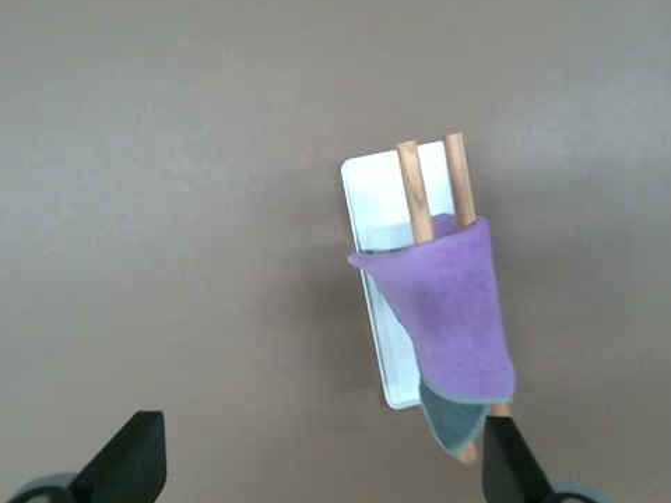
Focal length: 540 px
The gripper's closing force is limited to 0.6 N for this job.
Camera distance of the towel seen at x=453, y=313? (Unit: mm) Format: JSON
=> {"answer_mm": 385}
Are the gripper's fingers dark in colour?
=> Yes, both fingers look black.
Is the surface at x=169, y=105 less than 320 mm from the camera? Format: JSON
=> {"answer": false}
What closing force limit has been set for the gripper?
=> 0.6 N
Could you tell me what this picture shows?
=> A purple cloth is draped over two wooden sticks and a white tray on a plain greyish-brown surface, with two dark gripper fingers at the bottom edge.
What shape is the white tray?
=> It is a rectangle with rounded corners.
